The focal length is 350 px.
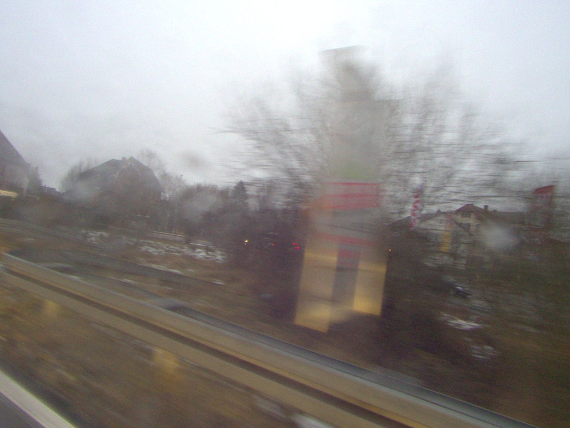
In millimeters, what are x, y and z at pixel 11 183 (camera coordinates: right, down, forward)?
(-20643, -2206, 26248)

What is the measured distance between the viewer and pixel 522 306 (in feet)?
10.3

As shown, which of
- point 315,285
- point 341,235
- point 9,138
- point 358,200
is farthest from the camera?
point 9,138

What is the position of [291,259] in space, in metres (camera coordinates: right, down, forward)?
(0.12, 0.83, 6.73)

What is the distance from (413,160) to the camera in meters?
6.57

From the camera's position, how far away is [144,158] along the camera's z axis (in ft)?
81.2

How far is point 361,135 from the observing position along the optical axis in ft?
10.7

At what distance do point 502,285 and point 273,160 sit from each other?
4.71 meters

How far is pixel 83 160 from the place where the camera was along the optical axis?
3829cm

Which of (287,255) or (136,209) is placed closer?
(287,255)

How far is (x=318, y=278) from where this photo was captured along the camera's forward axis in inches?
297

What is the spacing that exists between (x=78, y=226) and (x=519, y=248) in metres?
15.9

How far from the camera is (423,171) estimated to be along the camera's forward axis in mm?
7999

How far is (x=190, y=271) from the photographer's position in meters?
11.5

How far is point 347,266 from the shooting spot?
334cm

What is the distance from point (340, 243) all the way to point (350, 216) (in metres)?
0.51

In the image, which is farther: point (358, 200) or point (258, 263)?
point (258, 263)

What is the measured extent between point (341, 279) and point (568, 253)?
2000 millimetres

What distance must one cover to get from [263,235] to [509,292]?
4193 millimetres

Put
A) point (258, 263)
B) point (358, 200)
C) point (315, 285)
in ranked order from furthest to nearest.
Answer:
1. point (315, 285)
2. point (258, 263)
3. point (358, 200)

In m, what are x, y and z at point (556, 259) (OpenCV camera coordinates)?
(2.36, 0.38, 3.08)

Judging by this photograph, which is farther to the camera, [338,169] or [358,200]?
[358,200]

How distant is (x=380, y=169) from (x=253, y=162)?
4103 mm
